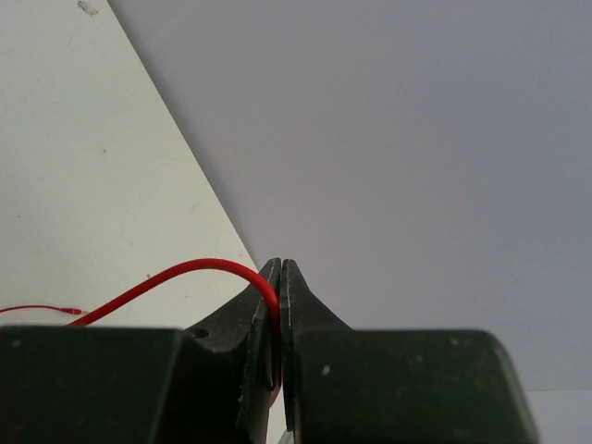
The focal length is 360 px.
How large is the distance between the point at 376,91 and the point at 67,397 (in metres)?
0.550

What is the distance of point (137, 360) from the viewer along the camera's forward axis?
1.31 inches

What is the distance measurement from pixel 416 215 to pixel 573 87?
0.250m

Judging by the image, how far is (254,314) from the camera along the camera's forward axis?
0.091 m

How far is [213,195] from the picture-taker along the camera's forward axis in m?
0.716

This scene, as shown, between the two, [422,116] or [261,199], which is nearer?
[422,116]

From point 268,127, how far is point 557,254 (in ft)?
1.570

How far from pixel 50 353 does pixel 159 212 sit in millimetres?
612

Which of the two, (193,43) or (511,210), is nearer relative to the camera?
(511,210)

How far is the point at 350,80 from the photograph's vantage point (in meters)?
0.530

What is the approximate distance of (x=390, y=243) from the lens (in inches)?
23.98

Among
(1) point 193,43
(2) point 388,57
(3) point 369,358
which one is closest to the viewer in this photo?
(3) point 369,358

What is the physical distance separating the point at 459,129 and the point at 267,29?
0.322 meters

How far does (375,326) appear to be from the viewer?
69.4 cm

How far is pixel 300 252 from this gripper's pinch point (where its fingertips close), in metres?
0.550

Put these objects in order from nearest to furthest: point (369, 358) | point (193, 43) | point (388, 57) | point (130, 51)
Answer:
1. point (369, 358)
2. point (388, 57)
3. point (193, 43)
4. point (130, 51)

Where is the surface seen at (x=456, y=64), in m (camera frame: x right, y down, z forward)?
(0.207, -0.211, 0.464)

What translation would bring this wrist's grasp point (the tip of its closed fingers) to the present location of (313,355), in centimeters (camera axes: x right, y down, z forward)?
(0.8, -0.4, -11.3)

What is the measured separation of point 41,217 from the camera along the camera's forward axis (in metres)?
0.466

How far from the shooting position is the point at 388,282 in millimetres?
642

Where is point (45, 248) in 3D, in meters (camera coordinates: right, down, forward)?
(-0.322, 0.027, 0.460)

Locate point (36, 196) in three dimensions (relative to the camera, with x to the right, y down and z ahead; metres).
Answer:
(-0.340, -0.041, 0.469)

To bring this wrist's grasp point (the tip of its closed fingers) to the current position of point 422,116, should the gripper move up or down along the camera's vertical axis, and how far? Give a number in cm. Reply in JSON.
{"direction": "up", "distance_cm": 17.3}

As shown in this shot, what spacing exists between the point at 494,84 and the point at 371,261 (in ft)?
1.068

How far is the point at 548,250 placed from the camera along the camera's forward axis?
1.657 feet

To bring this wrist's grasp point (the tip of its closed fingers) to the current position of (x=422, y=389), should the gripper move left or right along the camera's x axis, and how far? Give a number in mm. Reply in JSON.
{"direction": "right", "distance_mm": 18}
